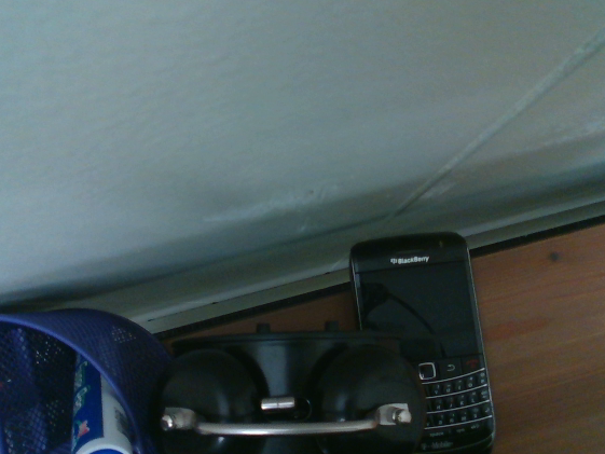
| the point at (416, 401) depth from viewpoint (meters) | 0.219 |
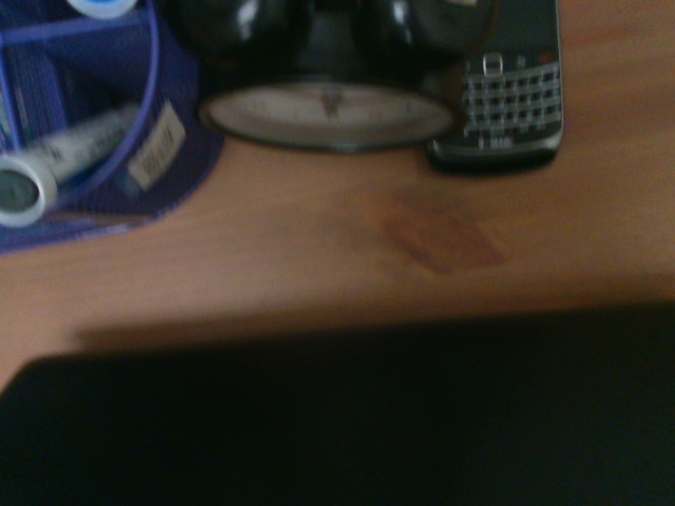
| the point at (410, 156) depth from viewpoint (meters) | 0.293 |
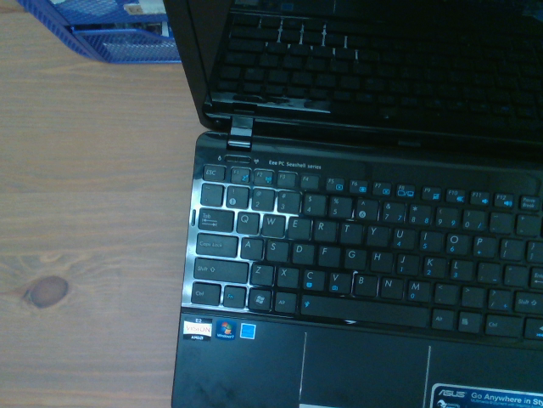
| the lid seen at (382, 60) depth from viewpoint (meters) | 0.326 |
